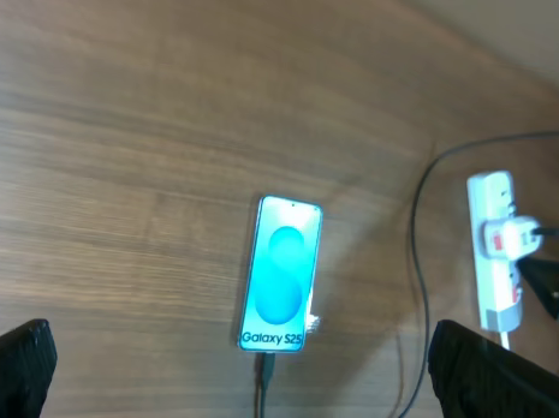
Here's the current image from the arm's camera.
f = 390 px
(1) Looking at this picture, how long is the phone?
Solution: 14.2 centimetres
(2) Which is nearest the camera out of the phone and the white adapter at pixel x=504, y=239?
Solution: The phone
